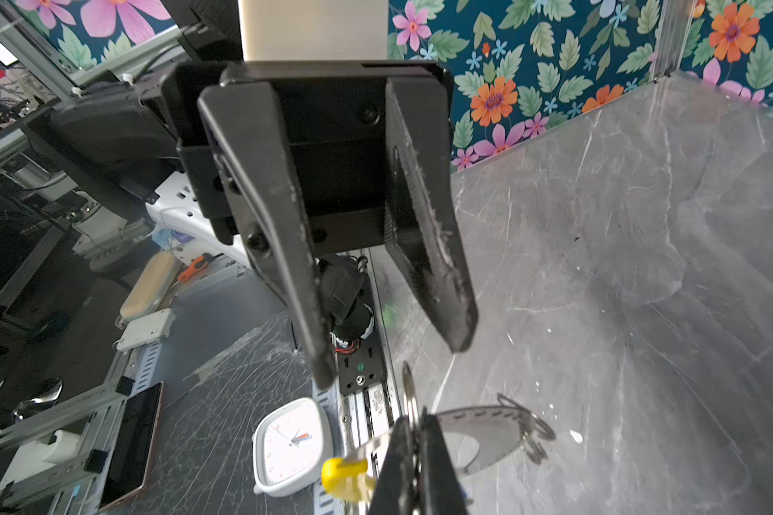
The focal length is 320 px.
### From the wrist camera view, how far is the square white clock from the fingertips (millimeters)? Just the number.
397

